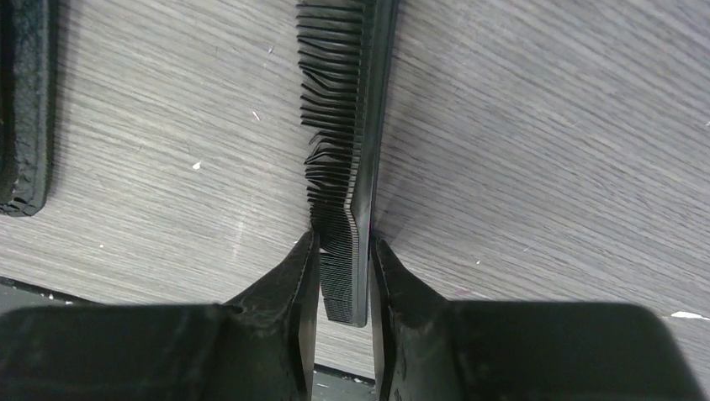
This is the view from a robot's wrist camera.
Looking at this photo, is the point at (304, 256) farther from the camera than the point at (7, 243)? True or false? False
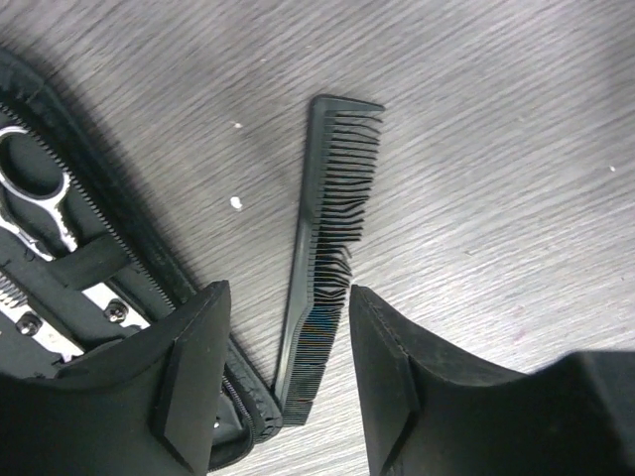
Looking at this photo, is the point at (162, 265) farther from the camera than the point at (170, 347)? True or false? True
